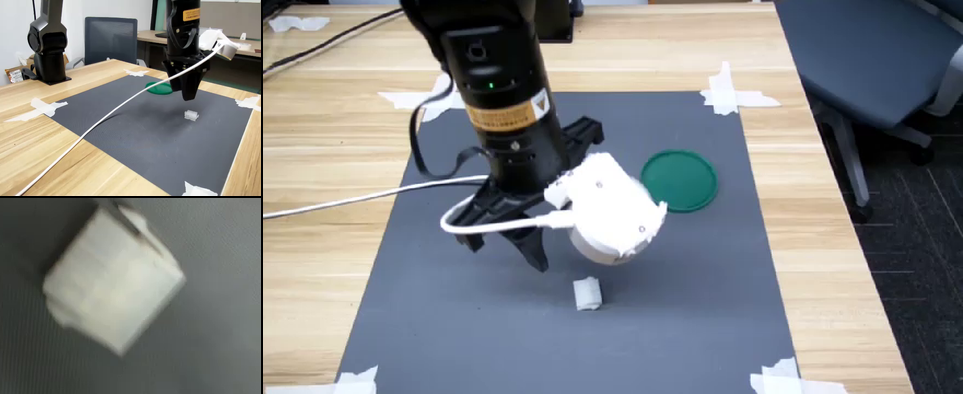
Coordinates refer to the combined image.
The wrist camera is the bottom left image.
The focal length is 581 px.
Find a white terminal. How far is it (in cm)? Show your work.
Pixel: (112, 279)
Opposite edges: (64, 238), (155, 317)
Size in the image = √((155 − 64)² + (317 − 238)²) = 121 px
Real size ≈ 2.9 cm
Distance from the camera = focal length × real size / size in the image = 581 × 2.9 / 121 = 13.9 cm
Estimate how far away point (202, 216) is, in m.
0.142
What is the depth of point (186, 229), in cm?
14.2
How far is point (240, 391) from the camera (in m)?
0.157
